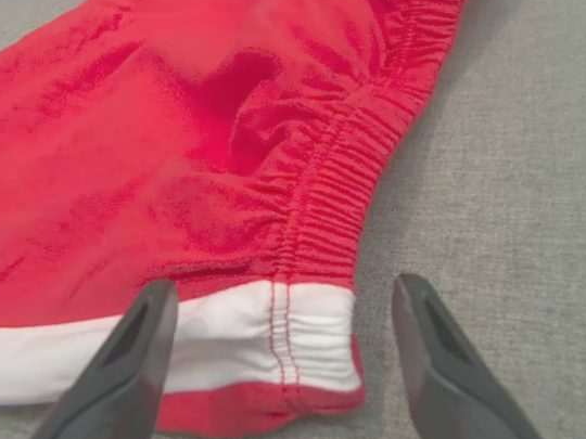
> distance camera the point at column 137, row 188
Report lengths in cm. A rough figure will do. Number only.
16
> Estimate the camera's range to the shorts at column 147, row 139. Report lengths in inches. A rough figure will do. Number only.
7
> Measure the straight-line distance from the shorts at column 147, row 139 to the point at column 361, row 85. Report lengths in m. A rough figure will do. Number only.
0.07
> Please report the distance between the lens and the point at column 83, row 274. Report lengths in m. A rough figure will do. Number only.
0.14
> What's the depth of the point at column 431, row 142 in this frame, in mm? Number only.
158
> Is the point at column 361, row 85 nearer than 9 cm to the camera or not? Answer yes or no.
no
